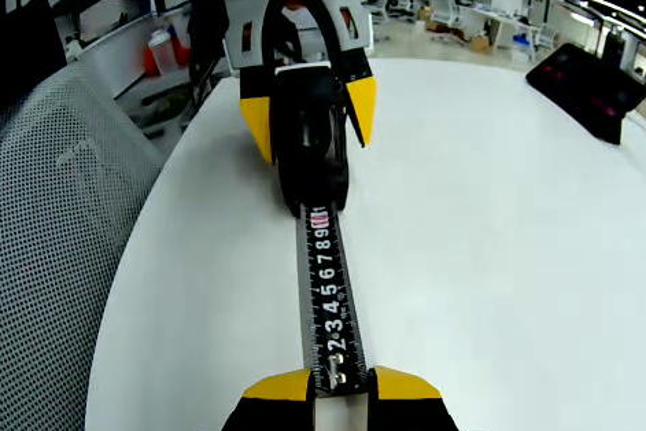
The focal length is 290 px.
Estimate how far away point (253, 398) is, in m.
0.075
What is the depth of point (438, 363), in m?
0.130
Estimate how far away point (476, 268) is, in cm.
16.7
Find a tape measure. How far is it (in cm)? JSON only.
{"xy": [336, 360], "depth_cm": 12.0}
